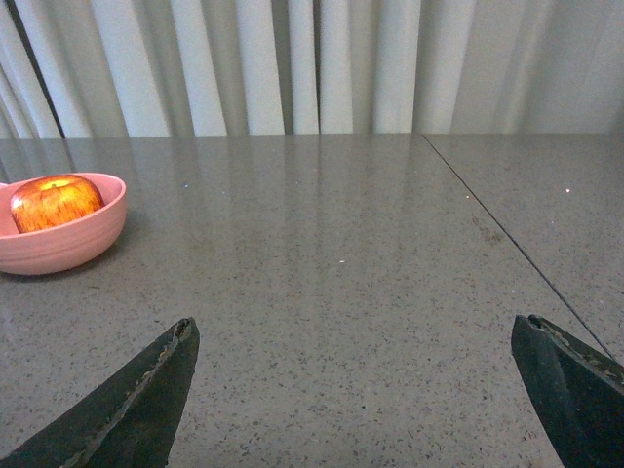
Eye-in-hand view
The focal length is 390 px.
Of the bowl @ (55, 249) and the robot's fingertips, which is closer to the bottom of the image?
the robot's fingertips
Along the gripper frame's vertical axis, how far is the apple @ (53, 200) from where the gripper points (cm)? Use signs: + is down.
6.8
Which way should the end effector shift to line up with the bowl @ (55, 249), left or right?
left
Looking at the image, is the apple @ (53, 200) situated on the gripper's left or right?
left
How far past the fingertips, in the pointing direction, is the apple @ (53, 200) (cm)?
22.7
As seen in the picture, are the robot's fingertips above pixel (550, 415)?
yes
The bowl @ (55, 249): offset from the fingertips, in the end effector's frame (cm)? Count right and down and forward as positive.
-20.5, 8.4, 17.3
